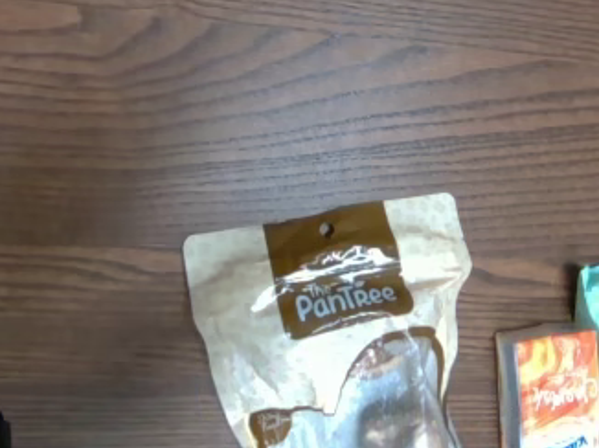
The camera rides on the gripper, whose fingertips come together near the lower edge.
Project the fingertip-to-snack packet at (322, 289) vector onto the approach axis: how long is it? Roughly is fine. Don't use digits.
One hundred ninety-two millimetres
